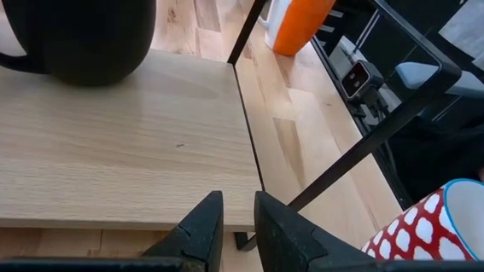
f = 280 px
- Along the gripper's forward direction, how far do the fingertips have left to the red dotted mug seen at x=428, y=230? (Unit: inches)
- approximately 1.8 in
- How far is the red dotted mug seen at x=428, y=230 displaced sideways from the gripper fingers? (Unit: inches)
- right by 4.7 in
